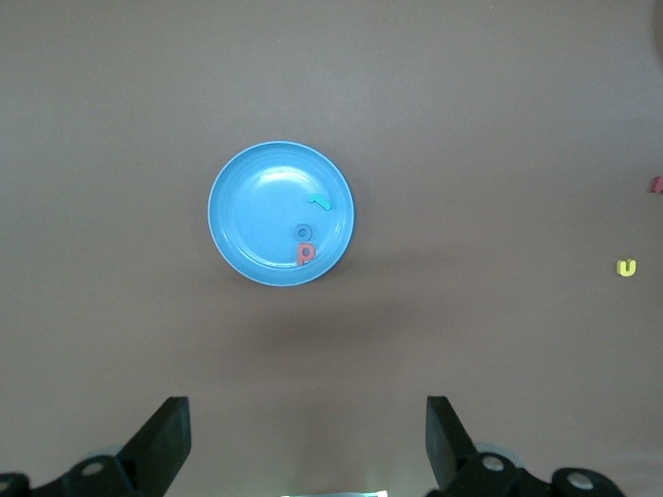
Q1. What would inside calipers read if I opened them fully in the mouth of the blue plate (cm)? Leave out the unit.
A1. 18.5

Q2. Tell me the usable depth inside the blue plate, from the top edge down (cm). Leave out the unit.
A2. 1.8

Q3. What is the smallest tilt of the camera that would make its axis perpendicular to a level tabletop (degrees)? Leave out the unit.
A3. 10

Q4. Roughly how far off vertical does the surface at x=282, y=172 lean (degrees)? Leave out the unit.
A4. 88

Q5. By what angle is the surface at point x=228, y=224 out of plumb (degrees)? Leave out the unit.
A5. 64

